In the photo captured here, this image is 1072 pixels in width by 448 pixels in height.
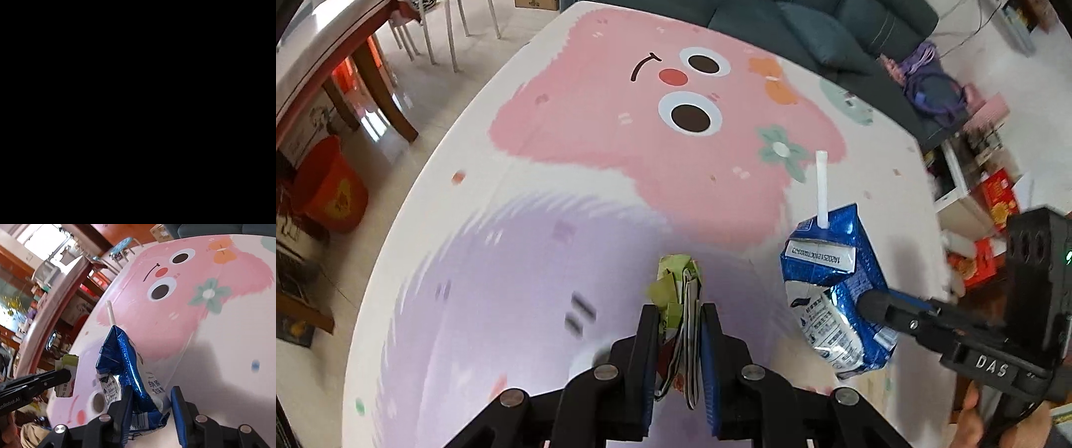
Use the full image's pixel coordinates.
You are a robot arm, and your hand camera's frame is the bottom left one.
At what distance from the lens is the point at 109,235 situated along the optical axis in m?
2.49

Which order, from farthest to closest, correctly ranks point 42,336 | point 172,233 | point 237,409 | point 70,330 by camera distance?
point 70,330 → point 172,233 → point 42,336 → point 237,409

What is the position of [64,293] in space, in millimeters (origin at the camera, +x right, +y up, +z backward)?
(-536, 320, -979)

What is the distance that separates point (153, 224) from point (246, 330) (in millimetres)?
2319

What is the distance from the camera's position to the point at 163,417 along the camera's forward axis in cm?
9.6

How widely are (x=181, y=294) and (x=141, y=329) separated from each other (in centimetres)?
9.7

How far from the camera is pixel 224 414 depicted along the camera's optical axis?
12.9 cm

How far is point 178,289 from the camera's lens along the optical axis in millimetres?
269

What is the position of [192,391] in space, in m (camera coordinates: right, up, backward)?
(0.067, -0.067, -0.166)

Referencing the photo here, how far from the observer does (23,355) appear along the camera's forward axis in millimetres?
892

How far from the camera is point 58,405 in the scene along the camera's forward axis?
0.35 metres

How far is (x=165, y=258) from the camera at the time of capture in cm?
35.8

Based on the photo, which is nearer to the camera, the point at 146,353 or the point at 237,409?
the point at 237,409

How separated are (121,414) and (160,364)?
5.68 inches

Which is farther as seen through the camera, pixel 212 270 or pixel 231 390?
pixel 212 270

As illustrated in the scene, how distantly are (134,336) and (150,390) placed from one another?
17.5 centimetres

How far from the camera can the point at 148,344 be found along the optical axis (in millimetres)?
249
